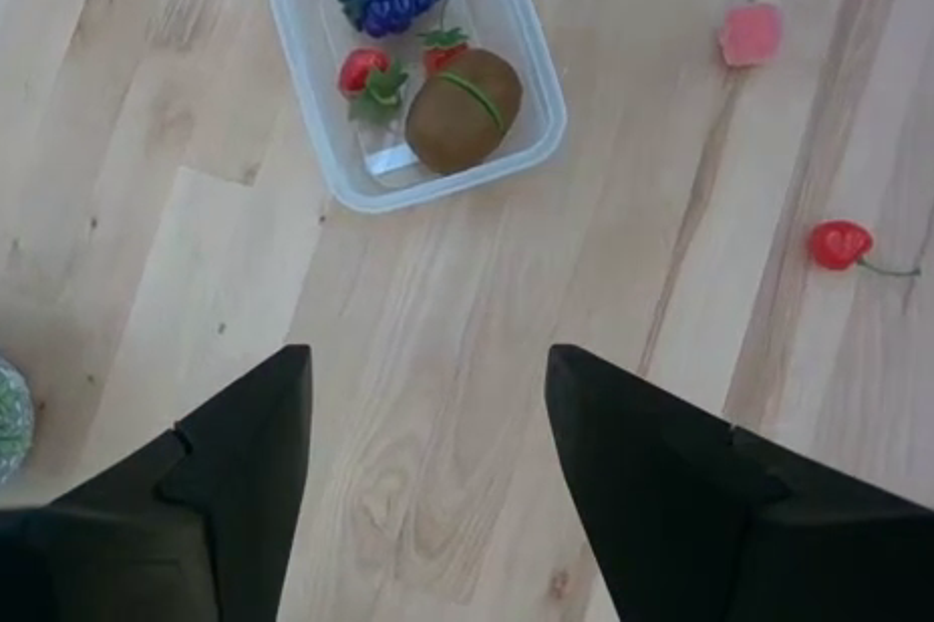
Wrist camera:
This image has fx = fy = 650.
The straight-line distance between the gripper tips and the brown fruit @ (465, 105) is 23.5 cm.
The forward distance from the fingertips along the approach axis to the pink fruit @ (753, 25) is 26.3 cm.
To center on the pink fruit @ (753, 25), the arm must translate right.
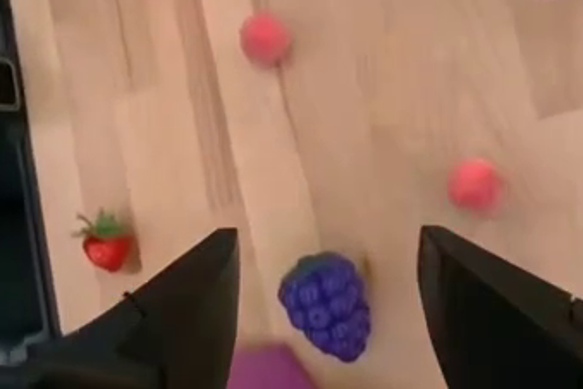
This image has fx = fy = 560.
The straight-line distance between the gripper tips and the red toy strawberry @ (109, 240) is 31.6 cm.
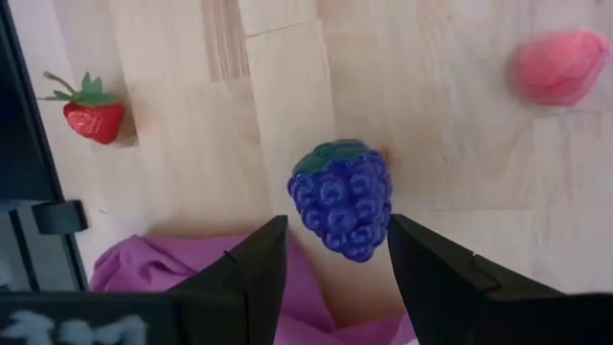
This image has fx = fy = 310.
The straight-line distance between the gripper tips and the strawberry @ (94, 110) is 17.8 cm.
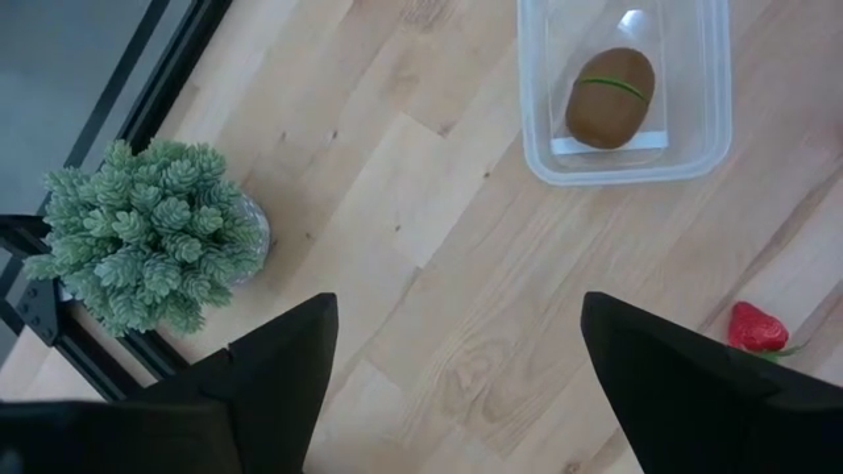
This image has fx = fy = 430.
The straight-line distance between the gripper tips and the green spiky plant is 25.5 cm.
